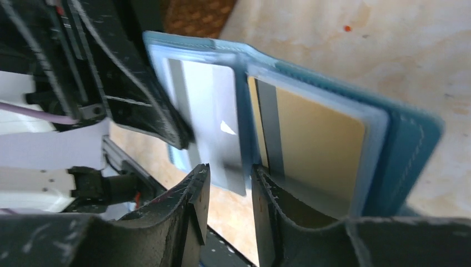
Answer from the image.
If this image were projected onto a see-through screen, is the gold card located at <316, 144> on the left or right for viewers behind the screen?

Left

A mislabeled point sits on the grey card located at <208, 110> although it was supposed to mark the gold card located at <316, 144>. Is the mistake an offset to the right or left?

Left

